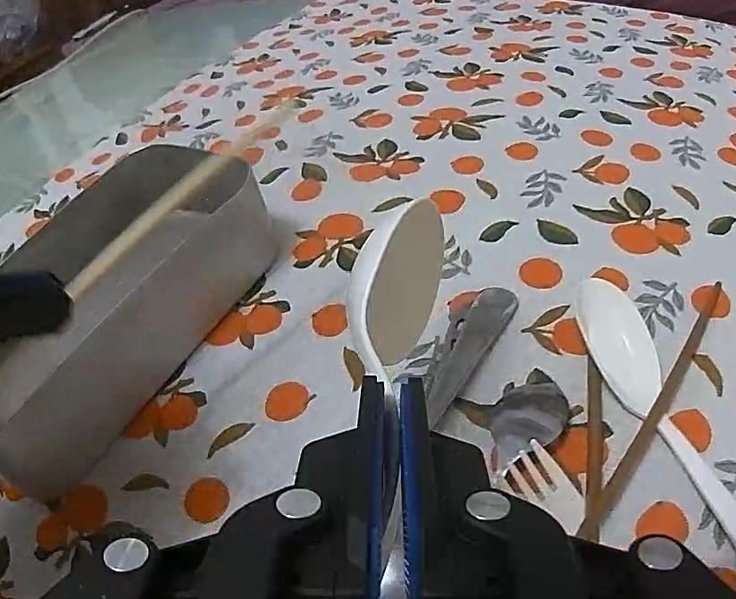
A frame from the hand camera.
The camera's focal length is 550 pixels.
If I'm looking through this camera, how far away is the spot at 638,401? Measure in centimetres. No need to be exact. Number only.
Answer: 20
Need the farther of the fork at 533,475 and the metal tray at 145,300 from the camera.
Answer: metal tray
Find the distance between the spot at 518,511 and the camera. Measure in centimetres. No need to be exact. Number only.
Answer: 8
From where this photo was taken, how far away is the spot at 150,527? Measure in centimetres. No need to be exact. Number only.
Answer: 21
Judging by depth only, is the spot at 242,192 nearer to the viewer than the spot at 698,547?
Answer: no
